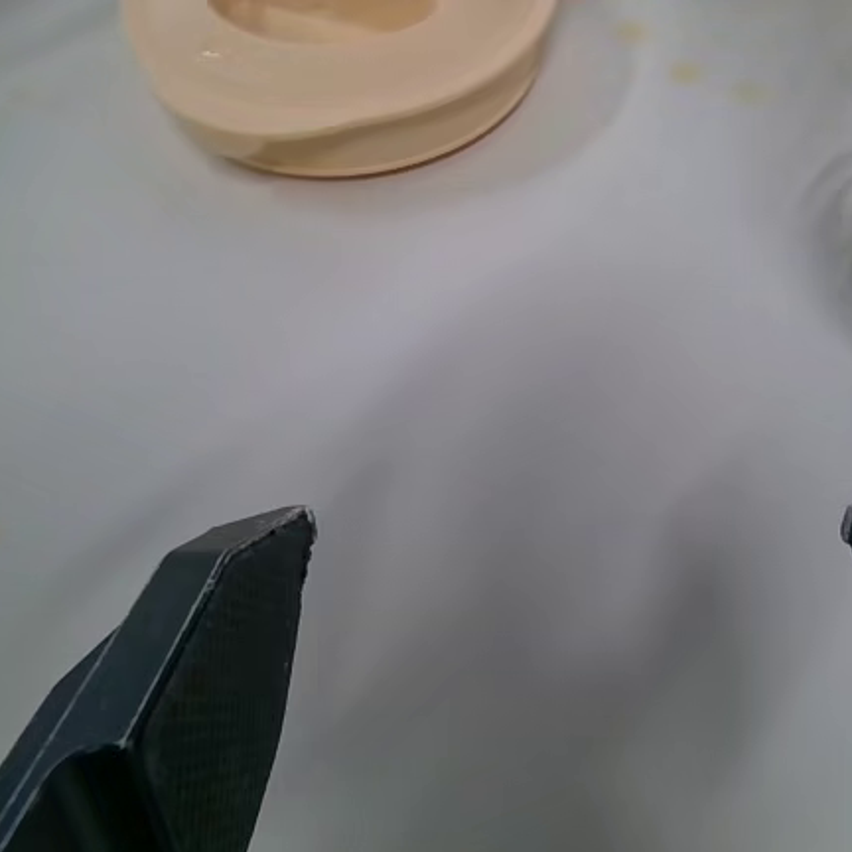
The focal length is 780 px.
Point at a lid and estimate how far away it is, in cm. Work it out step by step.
Location: (348, 77)
Endpoints: (154, 89), (527, 89)
Size in the image = 527 - 154 = 373 px
Physical size ≈ 9.7 cm
Distance = focal length × physical size / size in the image = 780 × 9.7 / 373 = 20.3 cm
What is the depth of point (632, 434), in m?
0.164
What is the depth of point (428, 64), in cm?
20.1
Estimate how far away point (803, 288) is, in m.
0.185
